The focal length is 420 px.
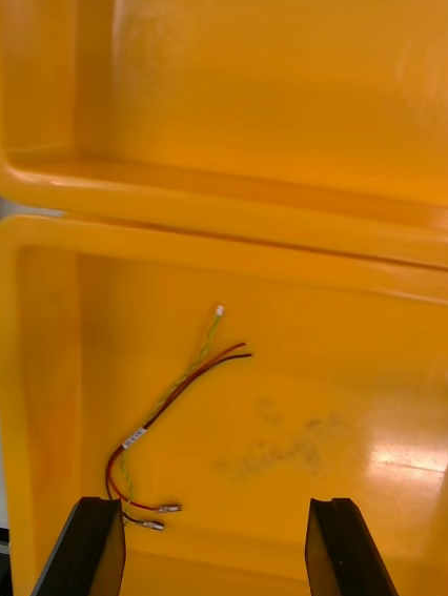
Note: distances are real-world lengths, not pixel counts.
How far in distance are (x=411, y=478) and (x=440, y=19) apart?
0.28 meters

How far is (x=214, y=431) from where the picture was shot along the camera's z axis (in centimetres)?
28.7

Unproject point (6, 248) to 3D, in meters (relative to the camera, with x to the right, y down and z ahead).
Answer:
(-0.097, -0.022, 0.184)

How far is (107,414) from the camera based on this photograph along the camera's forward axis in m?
0.29

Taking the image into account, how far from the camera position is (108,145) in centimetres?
22.8

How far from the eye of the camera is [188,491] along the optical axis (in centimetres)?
30.7

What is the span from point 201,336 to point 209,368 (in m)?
0.02

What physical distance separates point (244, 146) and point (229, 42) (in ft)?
0.16

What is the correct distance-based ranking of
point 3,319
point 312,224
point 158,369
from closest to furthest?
point 312,224, point 3,319, point 158,369

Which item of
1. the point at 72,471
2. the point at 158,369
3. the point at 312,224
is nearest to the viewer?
the point at 312,224

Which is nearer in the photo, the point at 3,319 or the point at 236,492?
the point at 3,319

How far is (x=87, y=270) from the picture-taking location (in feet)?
0.83

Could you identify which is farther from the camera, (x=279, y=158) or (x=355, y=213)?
(x=279, y=158)

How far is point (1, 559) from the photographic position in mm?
575

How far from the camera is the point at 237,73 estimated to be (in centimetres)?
21.1

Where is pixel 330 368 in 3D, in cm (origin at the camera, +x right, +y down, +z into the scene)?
(6.8, 4.5, 26.4)

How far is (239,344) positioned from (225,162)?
10.9 centimetres

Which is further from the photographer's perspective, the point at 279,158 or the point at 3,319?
the point at 279,158

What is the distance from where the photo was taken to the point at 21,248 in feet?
0.61

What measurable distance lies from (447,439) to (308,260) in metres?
0.19

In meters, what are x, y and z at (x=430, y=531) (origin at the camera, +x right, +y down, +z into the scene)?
(0.155, 0.175, 0.305)

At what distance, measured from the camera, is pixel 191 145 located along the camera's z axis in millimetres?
225

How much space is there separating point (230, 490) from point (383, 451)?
0.371 feet
